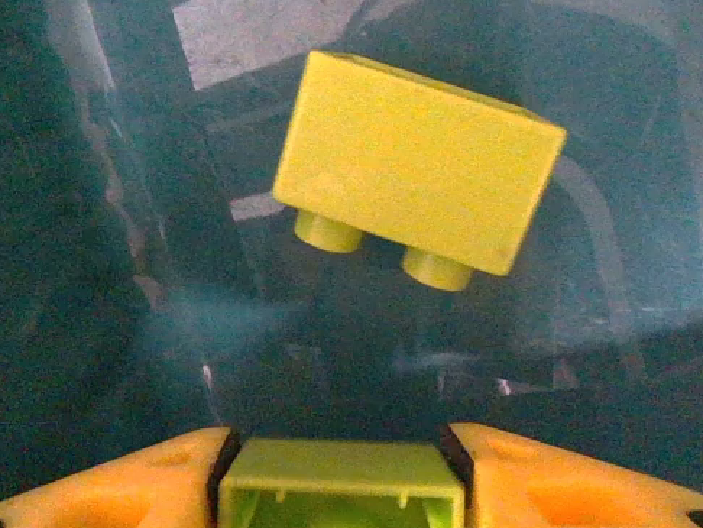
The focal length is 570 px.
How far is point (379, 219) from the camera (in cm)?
7.3
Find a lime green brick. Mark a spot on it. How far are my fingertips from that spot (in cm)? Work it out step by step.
Where the fingertips would meet: pixel (341, 452), depth ~ 9.3 cm
Lime green brick: pixel (337, 514), depth ~ 7.6 cm
Forward = object depth - fingertip depth = 7.6 - 9.3 = -1.7 cm
Right of the fingertips ~ -0.1 cm
Down from the fingertips ~ 0.2 cm
Distance = sqrt(forward**2 + right**2 + down**2) = sqrt((-1.7)**2 + (-0.1)**2 + 0.2**2) = 1.7 cm
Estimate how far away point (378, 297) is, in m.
0.11
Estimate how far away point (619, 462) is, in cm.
10.9
